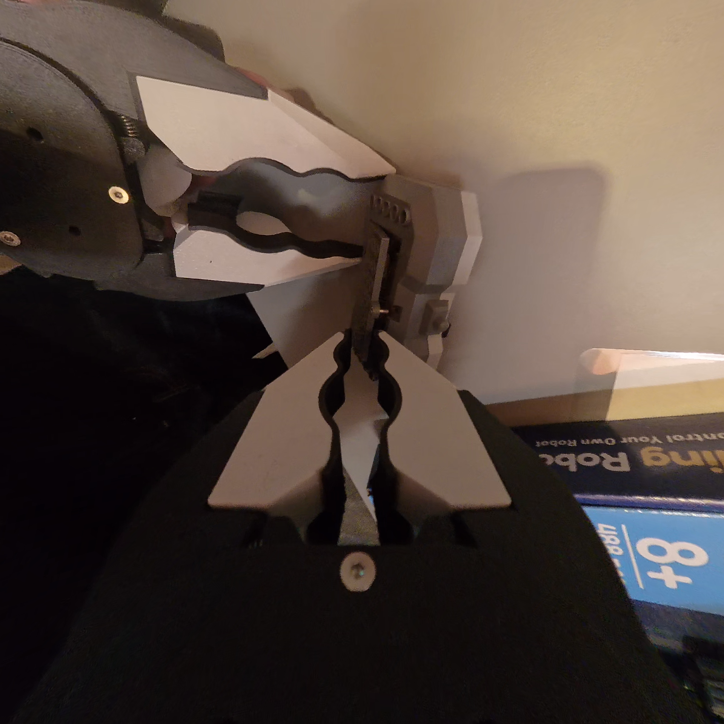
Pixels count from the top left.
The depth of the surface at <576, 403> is 17.7cm.
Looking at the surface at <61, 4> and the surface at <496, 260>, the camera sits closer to the surface at <61, 4>.
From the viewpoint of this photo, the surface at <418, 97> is 14.5cm away.
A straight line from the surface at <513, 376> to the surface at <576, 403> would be 3.6cm long.
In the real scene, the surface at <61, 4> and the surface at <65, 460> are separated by 25.6cm, point to point.
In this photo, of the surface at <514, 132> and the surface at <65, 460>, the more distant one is the surface at <65, 460>.
